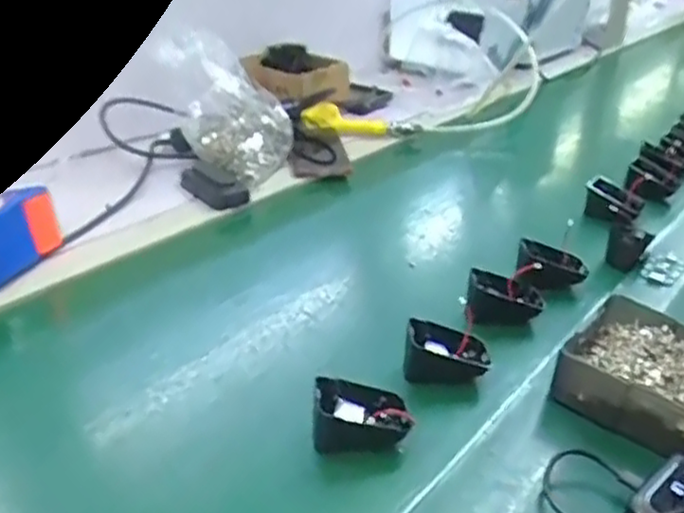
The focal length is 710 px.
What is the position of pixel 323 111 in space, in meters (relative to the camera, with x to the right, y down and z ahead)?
(-0.030, -0.233, 1.131)

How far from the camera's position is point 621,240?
762 mm

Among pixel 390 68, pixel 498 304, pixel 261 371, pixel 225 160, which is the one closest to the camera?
pixel 261 371

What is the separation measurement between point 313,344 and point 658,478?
29.2 cm

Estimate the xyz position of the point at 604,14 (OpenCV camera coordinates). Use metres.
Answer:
(0.663, -0.611, 1.779)

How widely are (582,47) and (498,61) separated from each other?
0.687m

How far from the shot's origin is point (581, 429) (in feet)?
1.721

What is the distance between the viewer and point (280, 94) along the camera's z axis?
44.38 inches

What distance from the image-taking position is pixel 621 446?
1.671 feet

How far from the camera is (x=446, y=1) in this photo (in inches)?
60.72

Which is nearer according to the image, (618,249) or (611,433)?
(611,433)

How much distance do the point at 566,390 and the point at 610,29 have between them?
1.588 metres

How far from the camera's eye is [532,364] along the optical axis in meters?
0.592

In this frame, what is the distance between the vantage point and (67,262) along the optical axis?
71.5cm

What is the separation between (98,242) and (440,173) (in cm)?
59.6

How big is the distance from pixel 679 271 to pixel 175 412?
523mm

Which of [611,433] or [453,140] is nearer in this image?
[611,433]

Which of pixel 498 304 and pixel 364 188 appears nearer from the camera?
pixel 498 304

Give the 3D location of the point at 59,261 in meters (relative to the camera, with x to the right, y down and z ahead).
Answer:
(-0.284, 0.005, 0.708)

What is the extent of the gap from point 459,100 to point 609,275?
56.2 centimetres

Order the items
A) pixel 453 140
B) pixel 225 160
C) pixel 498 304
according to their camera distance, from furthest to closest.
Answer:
pixel 453 140 → pixel 225 160 → pixel 498 304

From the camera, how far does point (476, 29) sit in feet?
4.424

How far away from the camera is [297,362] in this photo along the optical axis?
59.5cm
